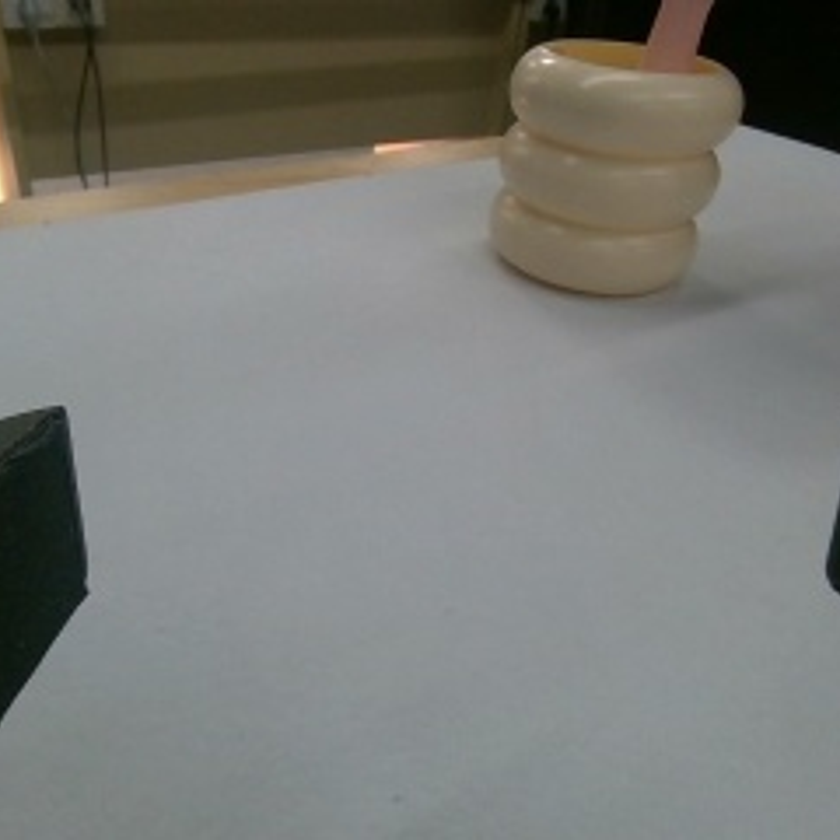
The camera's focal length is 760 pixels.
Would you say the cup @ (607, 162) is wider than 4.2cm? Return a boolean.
true
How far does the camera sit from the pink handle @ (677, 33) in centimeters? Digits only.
32.4
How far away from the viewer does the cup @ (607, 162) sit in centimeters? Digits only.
32.7
